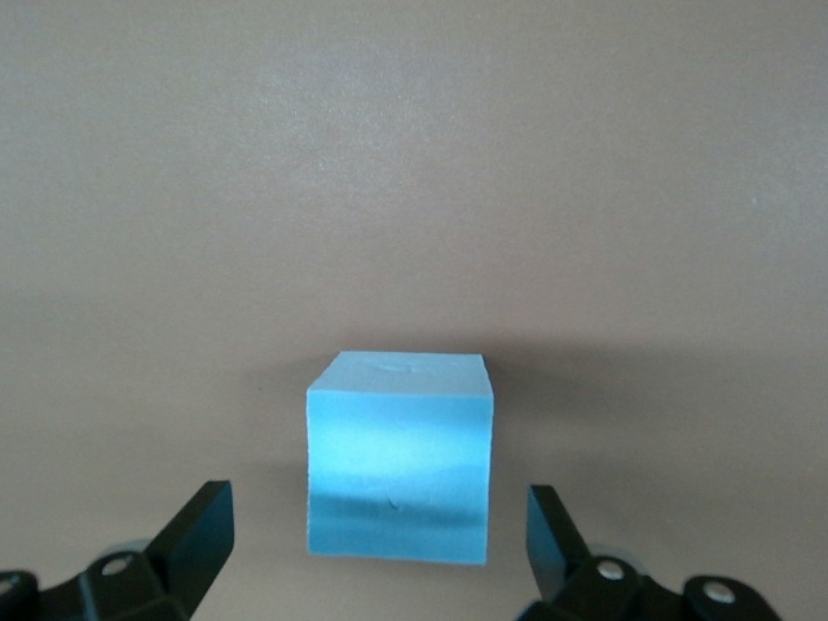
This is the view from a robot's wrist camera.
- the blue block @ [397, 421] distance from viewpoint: 6 in
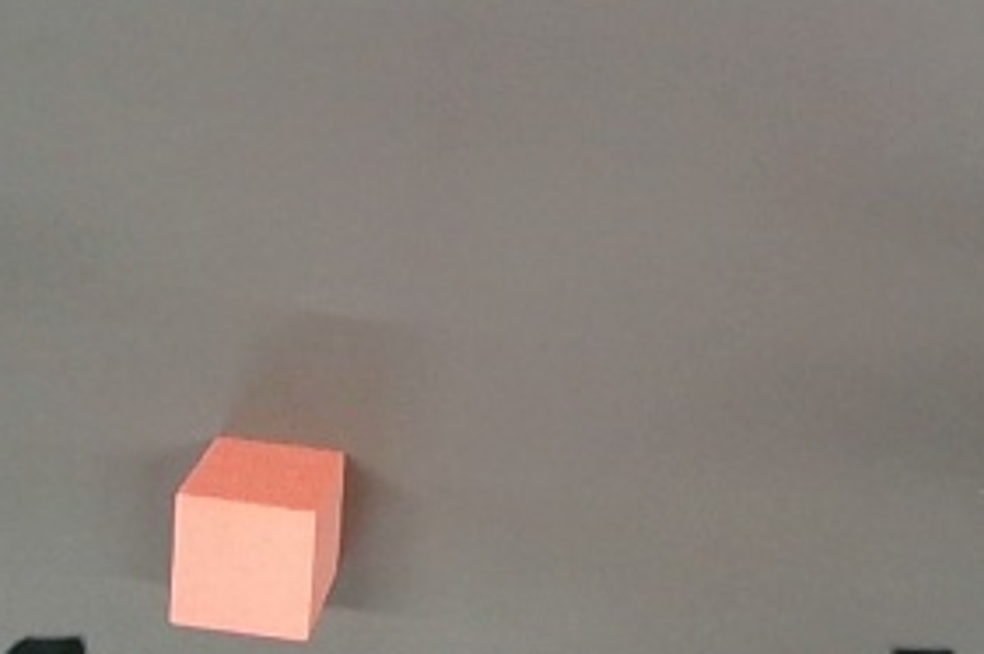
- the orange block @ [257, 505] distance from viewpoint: 22 in
